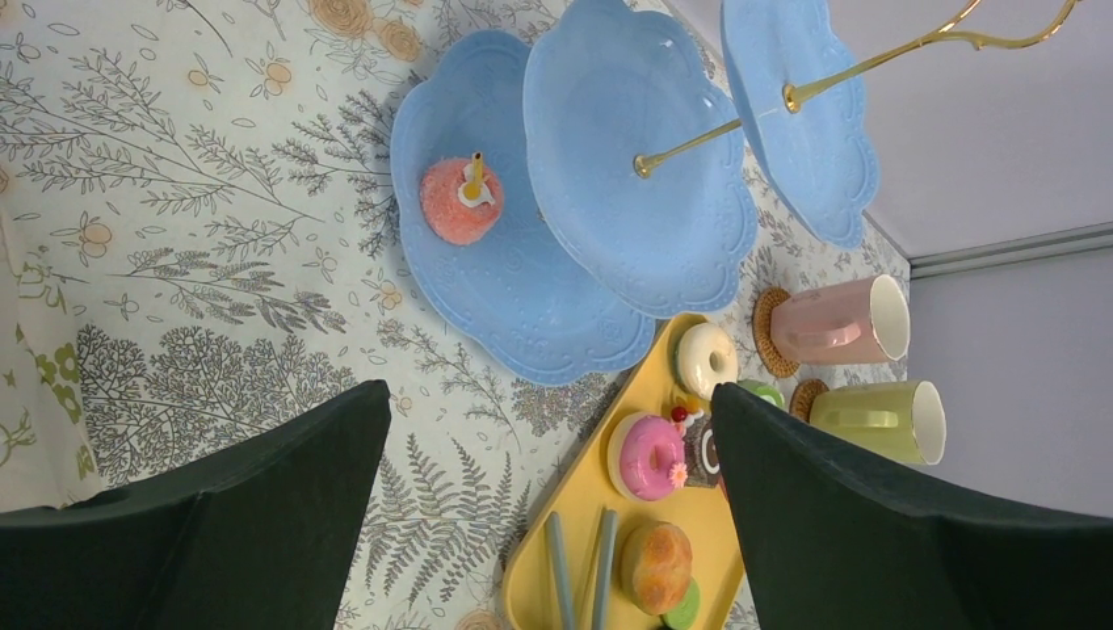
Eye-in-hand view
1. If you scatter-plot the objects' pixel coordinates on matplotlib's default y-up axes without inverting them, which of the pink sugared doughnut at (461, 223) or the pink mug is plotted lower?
the pink sugared doughnut
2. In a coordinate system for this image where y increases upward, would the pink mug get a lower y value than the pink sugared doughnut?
yes
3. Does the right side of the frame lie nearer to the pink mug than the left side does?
yes
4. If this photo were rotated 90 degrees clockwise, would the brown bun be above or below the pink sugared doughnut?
below
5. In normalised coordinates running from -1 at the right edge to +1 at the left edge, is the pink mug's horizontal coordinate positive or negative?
negative
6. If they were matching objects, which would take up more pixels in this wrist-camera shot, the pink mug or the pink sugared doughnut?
the pink sugared doughnut
